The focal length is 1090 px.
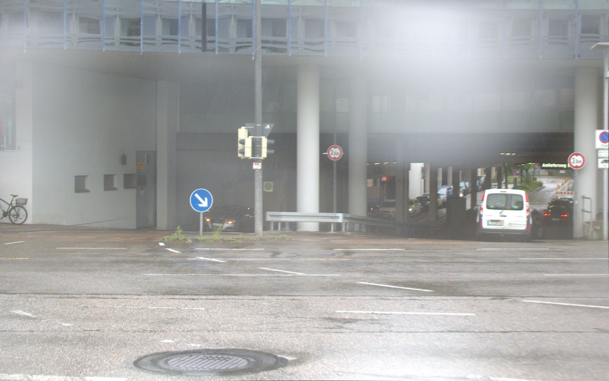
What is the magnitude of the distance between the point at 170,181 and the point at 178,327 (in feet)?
126

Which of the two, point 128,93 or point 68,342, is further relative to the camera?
point 128,93

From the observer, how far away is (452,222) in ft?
214

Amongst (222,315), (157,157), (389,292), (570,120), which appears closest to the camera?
(222,315)

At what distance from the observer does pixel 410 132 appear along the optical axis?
177 ft

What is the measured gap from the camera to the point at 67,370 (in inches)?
328

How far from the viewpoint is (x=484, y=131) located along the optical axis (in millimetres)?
47425

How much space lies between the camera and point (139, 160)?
46.1m

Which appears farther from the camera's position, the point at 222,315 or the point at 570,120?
the point at 570,120

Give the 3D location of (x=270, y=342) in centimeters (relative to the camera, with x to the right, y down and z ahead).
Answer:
(-29, 139, 977)

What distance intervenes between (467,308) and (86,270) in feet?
23.2

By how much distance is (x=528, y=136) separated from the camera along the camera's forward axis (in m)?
54.4

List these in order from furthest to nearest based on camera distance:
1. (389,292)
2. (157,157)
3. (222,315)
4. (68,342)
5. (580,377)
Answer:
(157,157), (389,292), (222,315), (68,342), (580,377)

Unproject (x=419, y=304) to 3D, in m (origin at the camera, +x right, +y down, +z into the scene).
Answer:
(1.34, 1.33, 12.44)

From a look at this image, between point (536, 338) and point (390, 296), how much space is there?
3412 millimetres

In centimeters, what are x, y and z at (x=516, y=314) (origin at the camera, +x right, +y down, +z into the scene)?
(231, 137, 1177)

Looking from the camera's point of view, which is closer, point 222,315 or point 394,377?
point 394,377

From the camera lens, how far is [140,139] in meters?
46.1

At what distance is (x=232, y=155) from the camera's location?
187 feet

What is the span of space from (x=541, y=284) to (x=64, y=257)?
922 cm

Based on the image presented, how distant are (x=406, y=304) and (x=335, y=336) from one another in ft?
8.31

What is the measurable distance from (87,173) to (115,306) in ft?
99.1

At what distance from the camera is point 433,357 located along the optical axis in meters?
8.91
